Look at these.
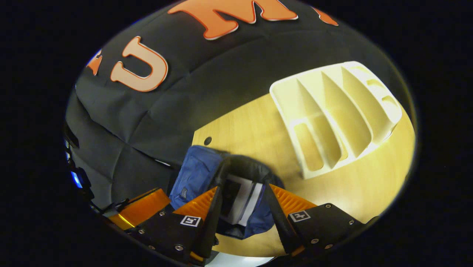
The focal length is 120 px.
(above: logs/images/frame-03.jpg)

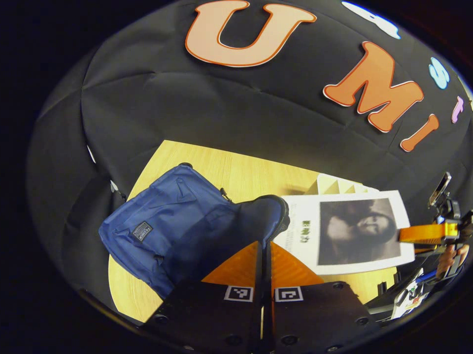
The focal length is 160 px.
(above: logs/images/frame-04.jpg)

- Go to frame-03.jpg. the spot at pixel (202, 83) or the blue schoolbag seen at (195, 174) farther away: The spot at pixel (202, 83).
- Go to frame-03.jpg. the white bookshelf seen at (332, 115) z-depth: 12 in.
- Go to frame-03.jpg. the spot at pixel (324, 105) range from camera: 12 in.
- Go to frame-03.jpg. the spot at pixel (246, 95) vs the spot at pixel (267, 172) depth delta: 9 in.
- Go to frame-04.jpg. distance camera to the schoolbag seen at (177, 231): 13 in.
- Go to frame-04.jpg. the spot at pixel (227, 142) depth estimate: 24 in.
